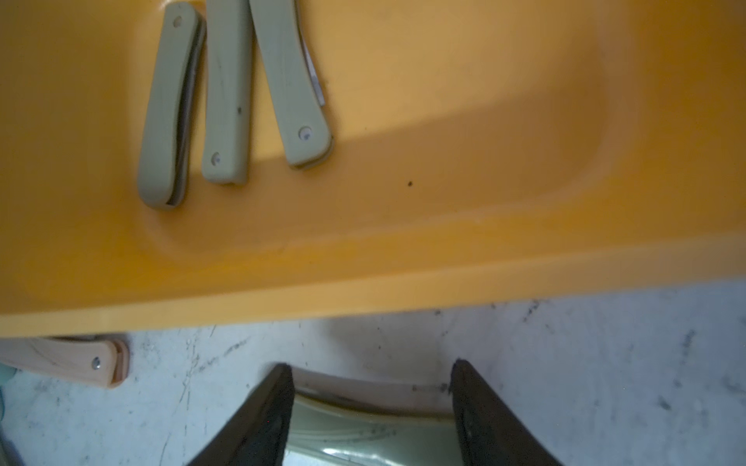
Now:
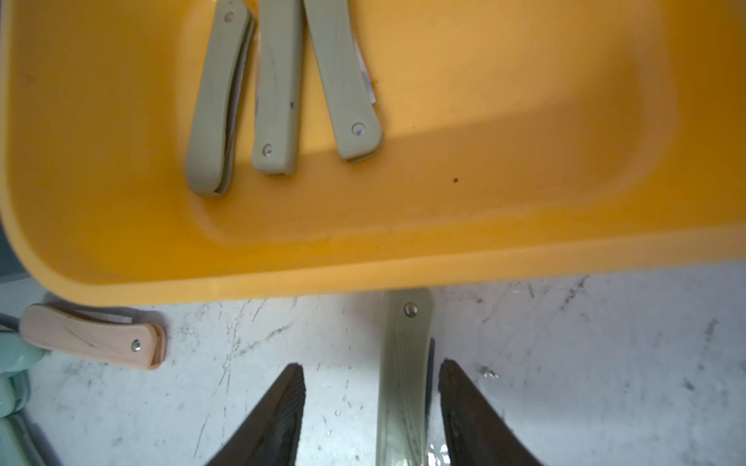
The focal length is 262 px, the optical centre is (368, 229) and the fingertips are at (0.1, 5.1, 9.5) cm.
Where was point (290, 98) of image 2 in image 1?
[238, 104]
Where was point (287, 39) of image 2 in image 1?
[233, 41]
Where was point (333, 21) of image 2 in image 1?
[277, 21]
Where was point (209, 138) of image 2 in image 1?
[159, 149]
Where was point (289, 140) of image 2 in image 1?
[237, 148]
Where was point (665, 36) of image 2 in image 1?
[628, 17]
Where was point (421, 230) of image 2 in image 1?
[375, 238]
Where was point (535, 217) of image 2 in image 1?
[494, 221]
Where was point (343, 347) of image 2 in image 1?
[300, 363]
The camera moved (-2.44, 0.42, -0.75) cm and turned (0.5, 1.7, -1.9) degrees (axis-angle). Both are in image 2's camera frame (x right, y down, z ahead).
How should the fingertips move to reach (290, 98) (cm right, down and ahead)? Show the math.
In image 1: (238, 104)
Lens distortion: small
With the camera's turn undone = (238, 104) rotated by (-0.5, -1.7, 1.9) degrees = (233, 101)
Shift in x = 233 - 290 = -57 px
Pixels from centre = 233 - 368 = -135 px
Depth = (focal length * move right - pixels from centre * move ahead) / shift = (262 * (-2.44) - (-135) * (-0.75)) / (-57) = (-639.28 - 101.25) / (-57) = -740.53 / (-57) = 13.0 cm
Right of the camera: about -3.9 cm
Down from the camera: about -6.0 cm
From the fingertips = (right, down, depth) - fingertips = (-3.9, -6.0, 13.0) - (0.1, 5.1, 9.5) = (-4.0, -11.1, 3.5) cm
Between the fingers? no
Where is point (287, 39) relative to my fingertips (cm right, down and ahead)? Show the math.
In image 1: (233, 41)
Lens distortion: small
With the camera's turn undone = (233, 41) rotated by (-0.5, -1.7, 1.9) degrees = (230, 37)
Shift in x = 230 - 287 = -57 px
Pixels from centre = 230 - 368 = -138 px
Depth = (focal length * move right - pixels from centre * move ahead) / shift = (262 * (-2.44) - (-138) * (-0.75)) / (-57) = (-639.28 - 103.5) / (-57) = -742.78 / (-57) = 13.0 cm
Right of the camera: about -4.0 cm
Down from the camera: about -8.8 cm
From the fingertips = (right, down, depth) - fingertips = (-4.0, -8.8, 13.0) - (0.1, 5.1, 9.5) = (-4.1, -13.9, 3.5) cm
Between the fingers? no
